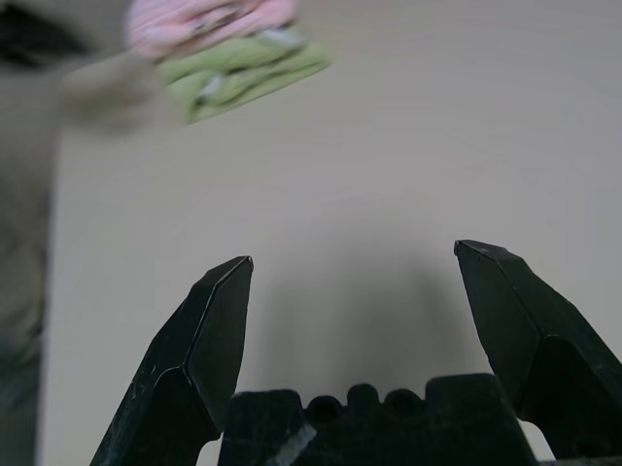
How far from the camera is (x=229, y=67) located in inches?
14.07

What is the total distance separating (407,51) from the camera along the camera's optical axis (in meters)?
0.349

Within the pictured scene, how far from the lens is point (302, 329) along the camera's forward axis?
174 millimetres

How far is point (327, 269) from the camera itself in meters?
0.193

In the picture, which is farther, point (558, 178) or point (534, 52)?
point (534, 52)

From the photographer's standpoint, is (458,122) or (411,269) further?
(458,122)

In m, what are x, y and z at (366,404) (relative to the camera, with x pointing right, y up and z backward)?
(0.010, -0.027, -0.059)

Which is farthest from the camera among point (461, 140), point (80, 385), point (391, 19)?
point (391, 19)

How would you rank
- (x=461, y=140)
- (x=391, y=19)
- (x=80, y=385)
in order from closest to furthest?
(x=80, y=385) → (x=461, y=140) → (x=391, y=19)

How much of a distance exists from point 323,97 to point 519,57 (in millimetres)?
173

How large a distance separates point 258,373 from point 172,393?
0.095 m

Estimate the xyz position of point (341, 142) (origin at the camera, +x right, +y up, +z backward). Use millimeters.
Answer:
(25, 63, -266)

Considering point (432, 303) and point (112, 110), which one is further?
point (112, 110)

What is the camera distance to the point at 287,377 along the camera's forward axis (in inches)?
6.31

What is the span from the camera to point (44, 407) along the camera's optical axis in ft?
0.534

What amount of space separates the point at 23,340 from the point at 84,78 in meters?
0.295

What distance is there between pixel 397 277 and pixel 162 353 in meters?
0.133

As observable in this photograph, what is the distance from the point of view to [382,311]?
0.176 metres

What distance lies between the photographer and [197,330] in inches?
3.26

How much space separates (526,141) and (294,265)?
177 millimetres

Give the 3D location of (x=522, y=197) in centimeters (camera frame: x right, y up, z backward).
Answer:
(12.3, 2.0, -21.6)

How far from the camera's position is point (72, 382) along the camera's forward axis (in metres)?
0.169

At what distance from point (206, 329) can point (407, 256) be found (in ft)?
0.433
